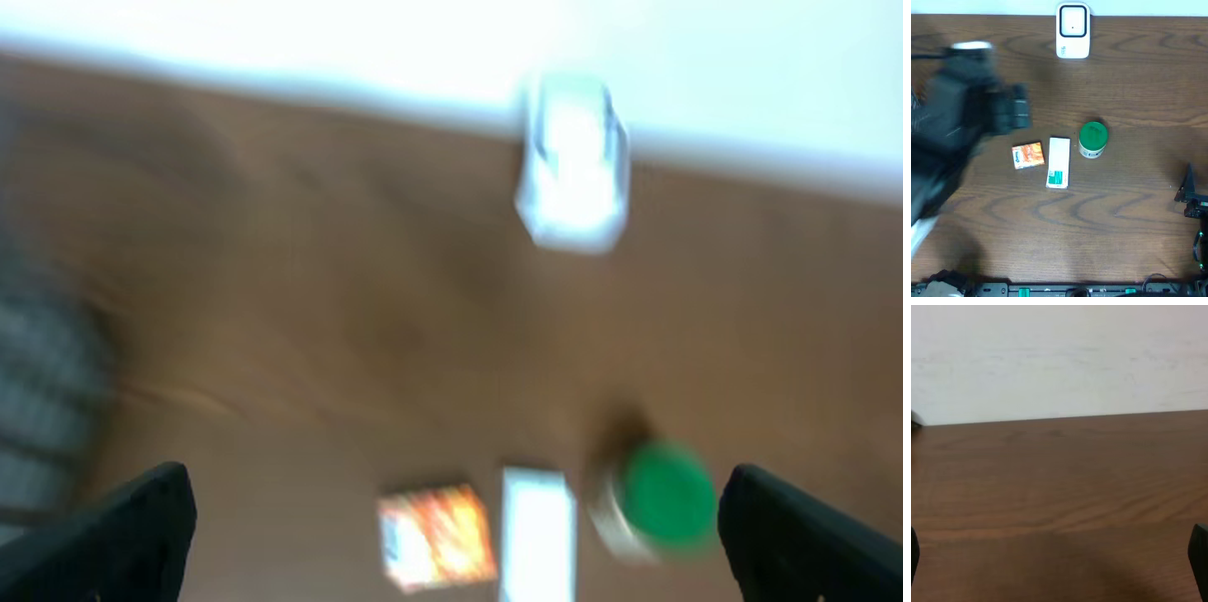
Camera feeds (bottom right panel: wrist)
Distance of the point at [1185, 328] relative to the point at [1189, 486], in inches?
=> 14.3 in
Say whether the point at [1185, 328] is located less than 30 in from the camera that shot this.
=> yes
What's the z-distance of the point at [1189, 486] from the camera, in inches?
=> 15.8 in
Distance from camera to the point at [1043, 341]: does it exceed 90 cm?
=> no
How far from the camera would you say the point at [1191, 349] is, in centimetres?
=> 59.5 cm
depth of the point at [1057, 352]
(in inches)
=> 21.8 in
